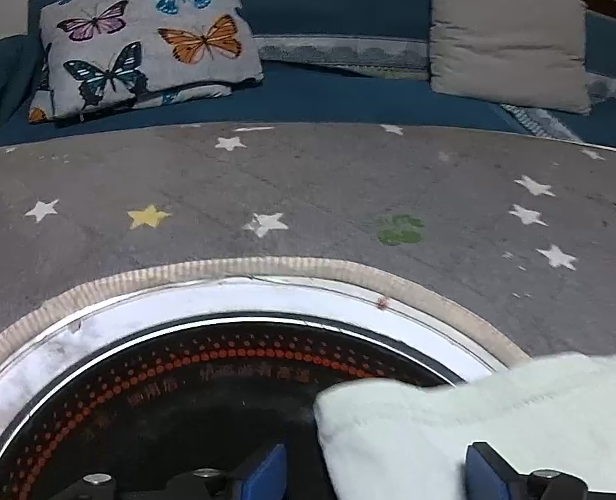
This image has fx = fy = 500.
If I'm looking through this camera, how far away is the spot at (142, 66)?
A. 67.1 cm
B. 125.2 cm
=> B
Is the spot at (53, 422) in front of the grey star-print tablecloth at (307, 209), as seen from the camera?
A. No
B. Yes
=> B
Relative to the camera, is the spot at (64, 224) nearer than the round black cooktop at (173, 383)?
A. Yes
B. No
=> B
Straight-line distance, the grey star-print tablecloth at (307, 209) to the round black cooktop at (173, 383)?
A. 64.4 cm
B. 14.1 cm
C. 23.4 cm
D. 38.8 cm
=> B
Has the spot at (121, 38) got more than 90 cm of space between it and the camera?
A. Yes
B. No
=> A
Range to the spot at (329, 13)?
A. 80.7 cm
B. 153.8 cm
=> B
